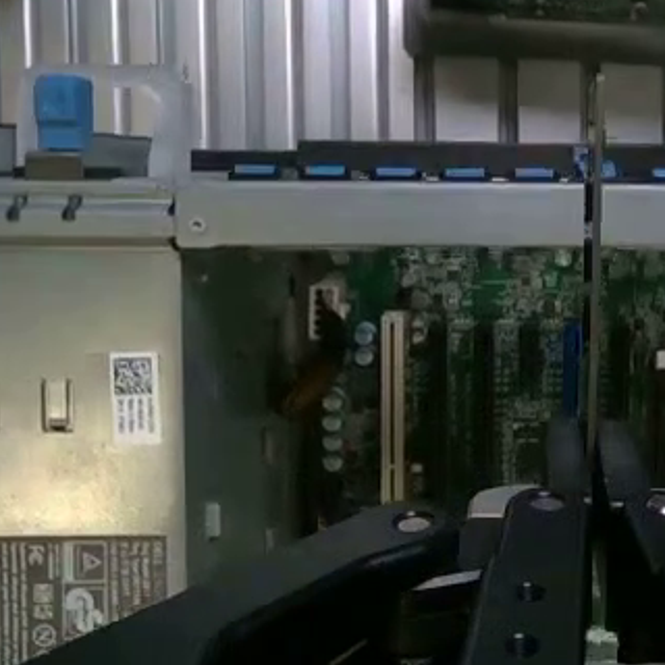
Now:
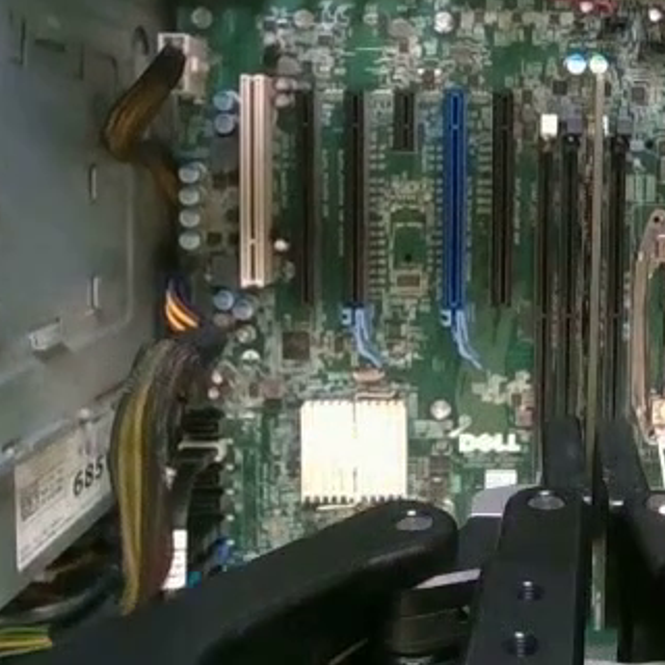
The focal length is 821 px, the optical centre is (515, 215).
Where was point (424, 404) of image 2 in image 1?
hidden
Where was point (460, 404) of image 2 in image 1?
hidden
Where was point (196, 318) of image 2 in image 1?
hidden
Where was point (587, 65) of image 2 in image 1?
out of view
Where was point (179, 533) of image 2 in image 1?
out of view
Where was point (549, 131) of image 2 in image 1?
out of view
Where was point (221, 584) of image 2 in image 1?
on the gripper
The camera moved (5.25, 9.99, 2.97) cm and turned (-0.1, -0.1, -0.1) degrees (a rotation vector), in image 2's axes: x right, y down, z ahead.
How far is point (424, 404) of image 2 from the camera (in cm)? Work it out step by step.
In image 1: hidden, so can't triangulate
Depth ≈ 35.2 cm
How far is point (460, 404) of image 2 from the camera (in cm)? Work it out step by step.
In image 1: hidden, so can't triangulate
Depth ≈ 35.3 cm
